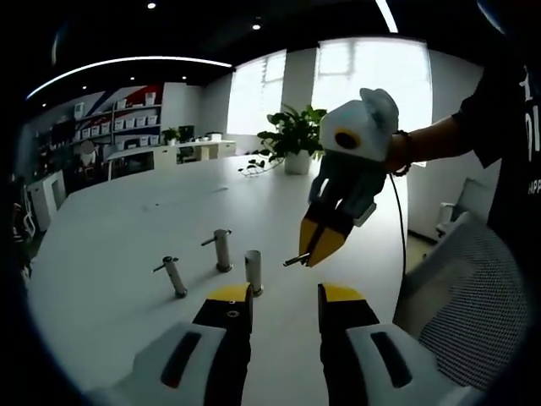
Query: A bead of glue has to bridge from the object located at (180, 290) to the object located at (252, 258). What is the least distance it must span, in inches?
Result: ~3.3 in
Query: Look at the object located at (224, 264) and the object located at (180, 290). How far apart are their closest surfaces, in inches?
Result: ~2.6 in
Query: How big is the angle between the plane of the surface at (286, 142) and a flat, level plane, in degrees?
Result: ~72 degrees
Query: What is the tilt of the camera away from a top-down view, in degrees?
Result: ~68 degrees
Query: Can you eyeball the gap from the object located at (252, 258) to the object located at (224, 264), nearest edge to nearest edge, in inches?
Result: ~1.8 in
